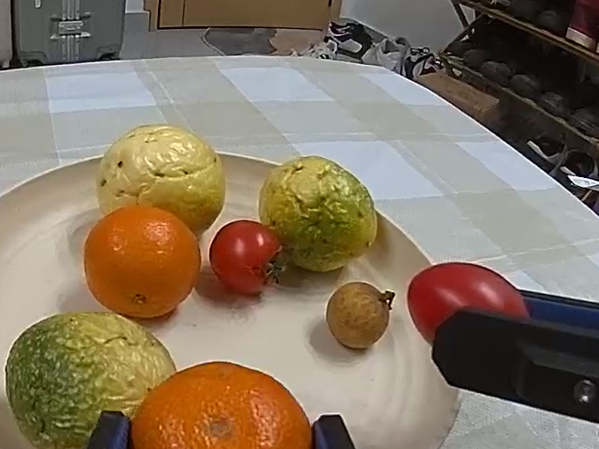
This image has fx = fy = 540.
**Reading the picture like a line of English text, which of the small brown fruit @ 358,309 or the orange @ 222,439 would you reach first?**
the orange

**To bring the plate @ 12,265 to the middle of the view, should the viewport pan right or left?**
left

**After turning the image a quarter turn counterclockwise, would the orange @ 222,439 sit below or above the small brown fruit @ 358,309?**
below

**If they were matching objects, which would take up fewer pixels in this wrist-camera shot, the orange @ 222,439 or the small brown fruit @ 358,309?**
the small brown fruit

